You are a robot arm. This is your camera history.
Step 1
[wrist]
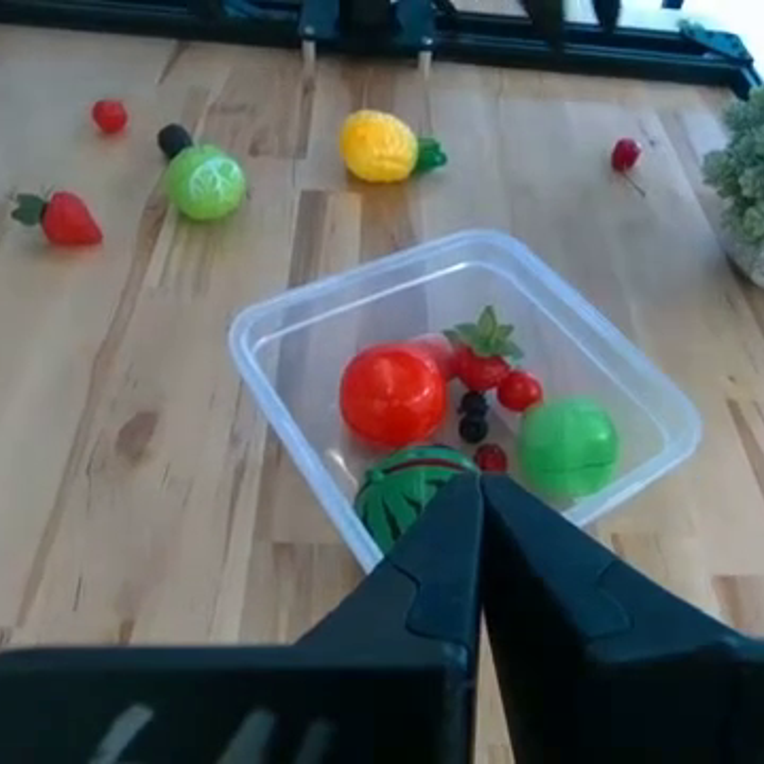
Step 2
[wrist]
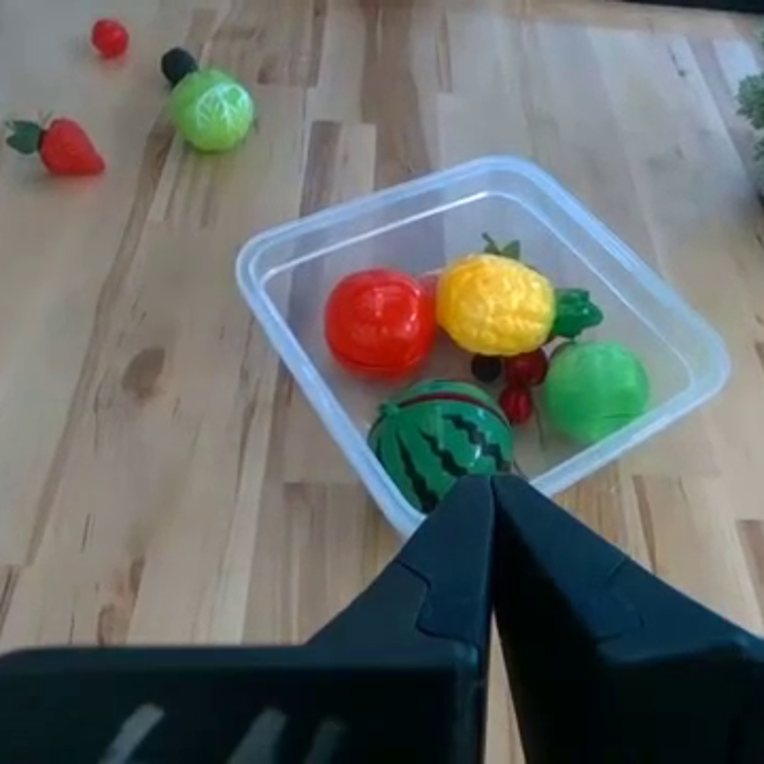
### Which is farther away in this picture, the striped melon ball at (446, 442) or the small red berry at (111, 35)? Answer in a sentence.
The small red berry is deeper.

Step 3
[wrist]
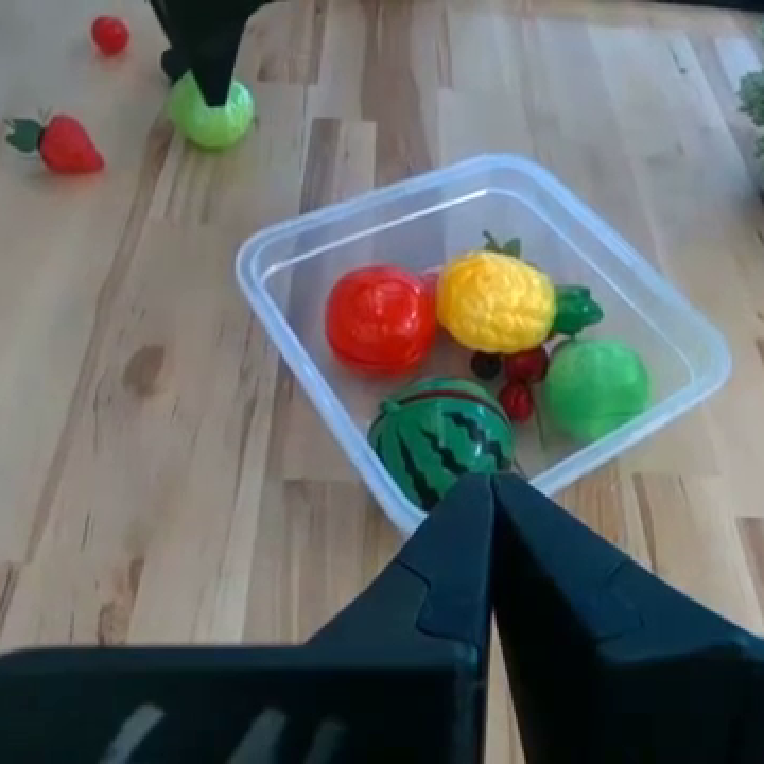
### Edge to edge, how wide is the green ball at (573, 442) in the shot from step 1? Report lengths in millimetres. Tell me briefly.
roughly 48 millimetres

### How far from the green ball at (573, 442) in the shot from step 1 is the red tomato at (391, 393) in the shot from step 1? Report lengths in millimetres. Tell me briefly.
Straight line: 88 millimetres.

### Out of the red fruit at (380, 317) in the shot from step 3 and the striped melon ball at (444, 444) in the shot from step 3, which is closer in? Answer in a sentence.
The striped melon ball is nearer the lens.

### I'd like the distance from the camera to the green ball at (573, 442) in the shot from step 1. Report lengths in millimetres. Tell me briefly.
Estimated at 302 millimetres.

